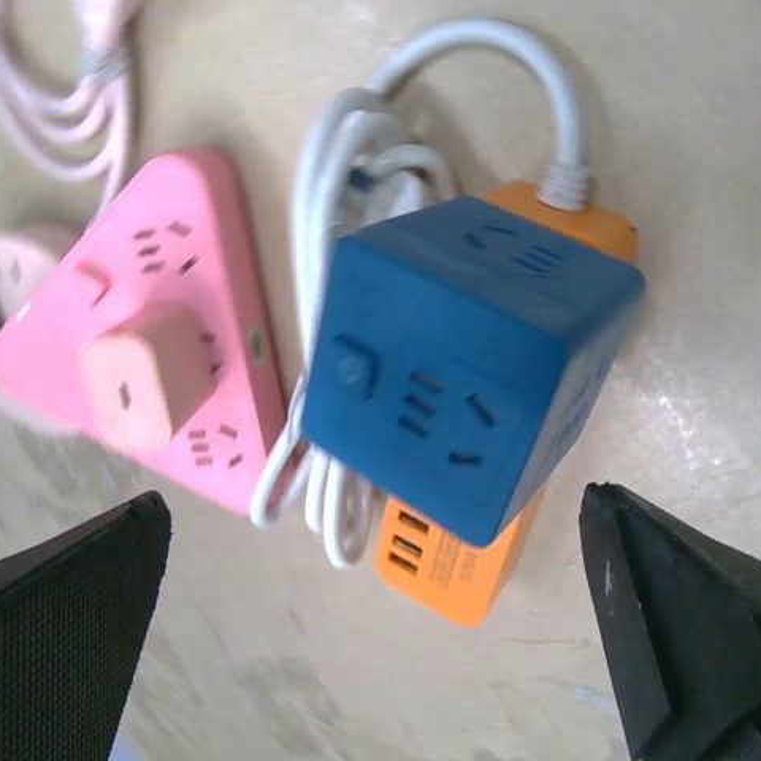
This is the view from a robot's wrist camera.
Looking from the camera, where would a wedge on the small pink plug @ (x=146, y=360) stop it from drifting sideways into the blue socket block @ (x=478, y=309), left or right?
right

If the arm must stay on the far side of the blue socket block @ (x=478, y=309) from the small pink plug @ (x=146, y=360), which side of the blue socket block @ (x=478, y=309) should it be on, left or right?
right

